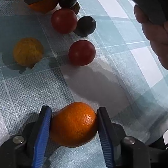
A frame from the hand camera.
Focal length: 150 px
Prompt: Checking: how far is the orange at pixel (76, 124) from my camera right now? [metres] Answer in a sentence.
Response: The orange at pixel (76, 124) lies at roughly 0.109 metres from the camera.

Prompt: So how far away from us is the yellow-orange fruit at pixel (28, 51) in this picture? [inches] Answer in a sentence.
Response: In this image, the depth of the yellow-orange fruit at pixel (28, 51) is roughly 5.4 inches.

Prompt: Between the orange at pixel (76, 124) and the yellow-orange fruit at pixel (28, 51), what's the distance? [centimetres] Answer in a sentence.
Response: The straight-line distance between the orange at pixel (76, 124) and the yellow-orange fruit at pixel (28, 51) is 7.8 centimetres.

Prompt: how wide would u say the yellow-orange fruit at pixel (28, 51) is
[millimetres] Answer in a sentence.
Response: The width across the yellow-orange fruit at pixel (28, 51) works out to 30 millimetres.

